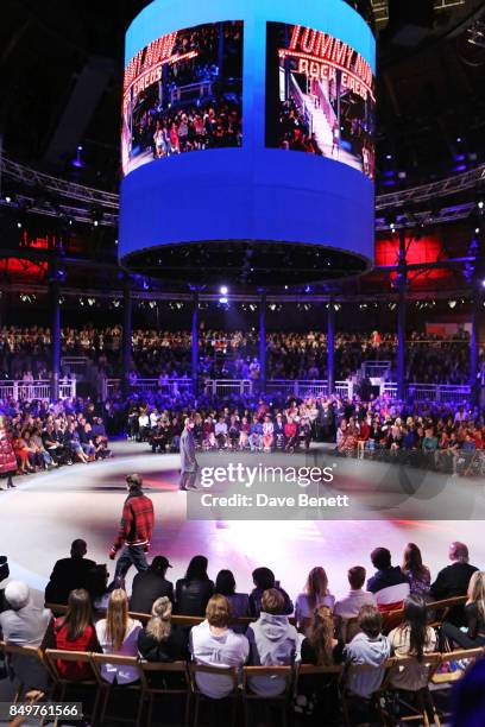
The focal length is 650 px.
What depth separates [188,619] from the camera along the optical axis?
502 cm

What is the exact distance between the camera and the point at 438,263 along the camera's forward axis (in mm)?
23547

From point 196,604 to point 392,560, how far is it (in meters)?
3.97

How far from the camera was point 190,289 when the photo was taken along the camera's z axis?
26.5 metres

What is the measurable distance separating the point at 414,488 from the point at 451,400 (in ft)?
33.9

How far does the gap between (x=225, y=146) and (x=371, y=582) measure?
651 cm

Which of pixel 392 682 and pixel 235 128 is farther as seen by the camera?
pixel 235 128

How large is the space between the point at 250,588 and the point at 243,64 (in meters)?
7.19

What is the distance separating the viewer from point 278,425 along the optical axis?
18641 millimetres

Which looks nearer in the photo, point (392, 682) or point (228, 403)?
point (392, 682)

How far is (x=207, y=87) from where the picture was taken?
371 inches

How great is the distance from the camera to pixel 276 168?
9.59 metres

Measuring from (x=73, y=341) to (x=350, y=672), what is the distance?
84.8 feet

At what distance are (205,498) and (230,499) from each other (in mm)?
600

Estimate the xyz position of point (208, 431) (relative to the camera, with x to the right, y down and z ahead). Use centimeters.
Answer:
(-94, 190, 1808)

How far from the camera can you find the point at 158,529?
33.2 feet

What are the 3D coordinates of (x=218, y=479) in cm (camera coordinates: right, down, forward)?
(-51, 243, 1364)

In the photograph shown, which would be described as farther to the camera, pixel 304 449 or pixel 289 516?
pixel 304 449

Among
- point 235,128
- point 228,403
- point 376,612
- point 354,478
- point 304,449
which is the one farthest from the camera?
point 228,403

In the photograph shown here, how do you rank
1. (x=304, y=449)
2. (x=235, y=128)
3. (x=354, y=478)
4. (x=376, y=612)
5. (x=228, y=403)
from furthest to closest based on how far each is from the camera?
(x=228, y=403) → (x=304, y=449) → (x=354, y=478) → (x=235, y=128) → (x=376, y=612)

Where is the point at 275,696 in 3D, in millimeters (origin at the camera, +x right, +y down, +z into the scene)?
(220, 2248, 4379)

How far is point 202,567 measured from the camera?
567 cm

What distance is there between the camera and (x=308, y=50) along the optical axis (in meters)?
9.62
